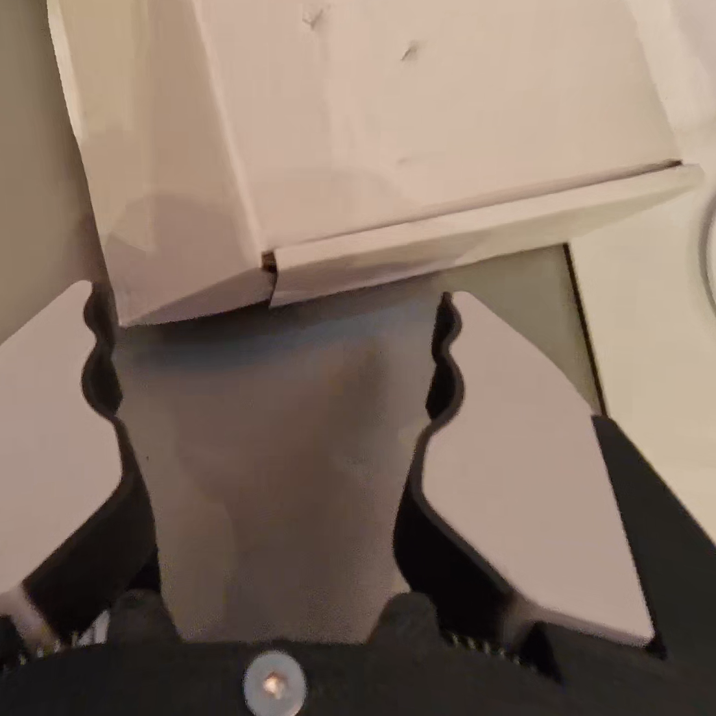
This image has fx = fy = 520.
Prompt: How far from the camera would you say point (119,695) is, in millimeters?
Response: Roughly 47 mm

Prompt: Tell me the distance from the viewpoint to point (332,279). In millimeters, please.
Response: Roughly 133 mm

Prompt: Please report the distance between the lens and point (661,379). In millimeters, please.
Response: Roughly 190 mm

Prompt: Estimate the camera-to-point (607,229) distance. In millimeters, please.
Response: Roughly 191 mm

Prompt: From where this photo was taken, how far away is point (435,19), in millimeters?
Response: Roughly 126 mm

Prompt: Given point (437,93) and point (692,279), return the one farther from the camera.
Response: Point (692,279)

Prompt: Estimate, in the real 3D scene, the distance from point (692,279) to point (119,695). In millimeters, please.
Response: Roughly 207 mm

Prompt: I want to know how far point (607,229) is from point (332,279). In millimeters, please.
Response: Roughly 109 mm

